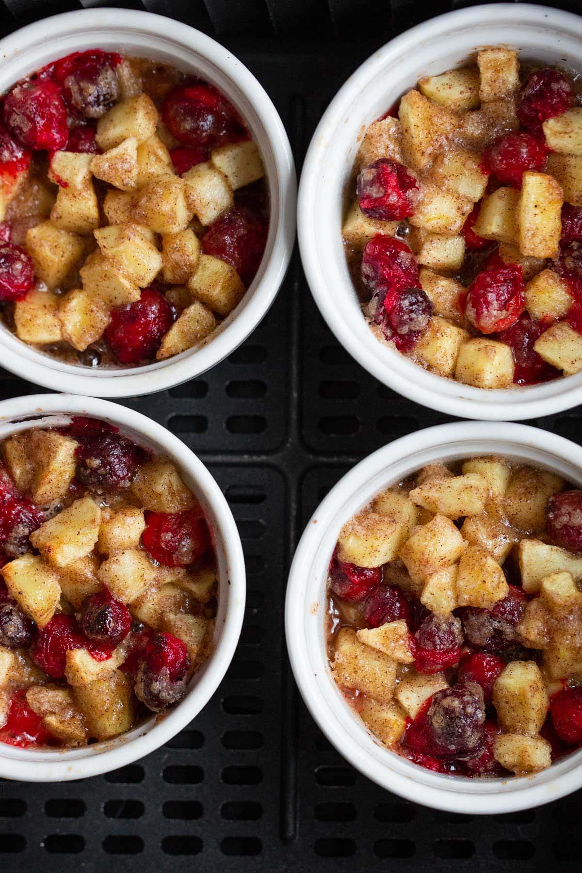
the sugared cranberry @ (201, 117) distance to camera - 29 centimeters
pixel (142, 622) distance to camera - 29 centimeters
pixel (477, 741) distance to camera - 27 centimeters
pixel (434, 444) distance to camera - 28 centimeters
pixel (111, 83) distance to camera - 29 centimeters
